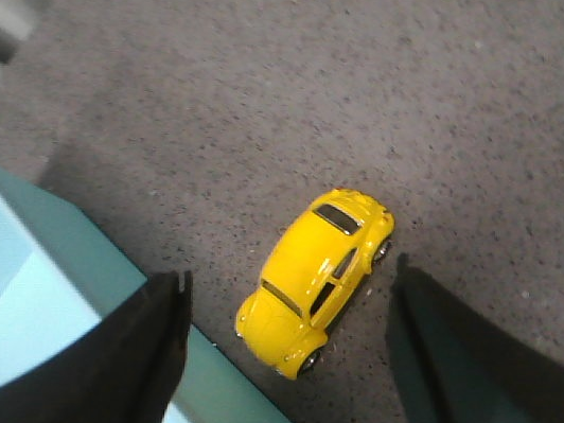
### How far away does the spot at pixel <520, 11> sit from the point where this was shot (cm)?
About 28.8 cm.

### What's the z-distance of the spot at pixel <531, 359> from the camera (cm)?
About 7.9 cm.

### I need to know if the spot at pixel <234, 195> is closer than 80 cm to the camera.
Yes.

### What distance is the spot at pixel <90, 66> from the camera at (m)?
About 0.449 m.

